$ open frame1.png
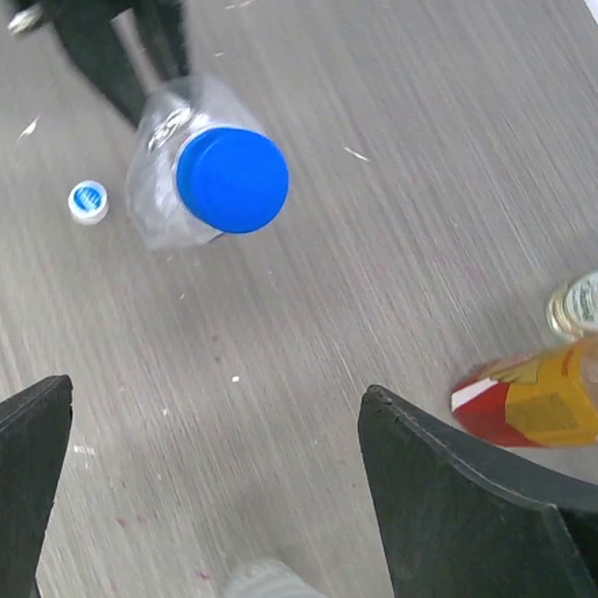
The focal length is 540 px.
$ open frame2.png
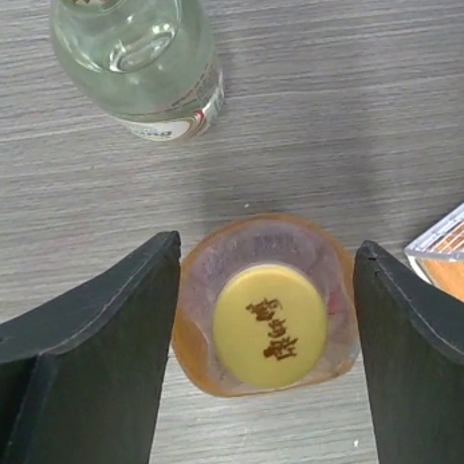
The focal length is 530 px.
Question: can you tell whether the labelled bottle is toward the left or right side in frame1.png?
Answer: Right

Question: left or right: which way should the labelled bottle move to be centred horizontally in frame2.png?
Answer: Right

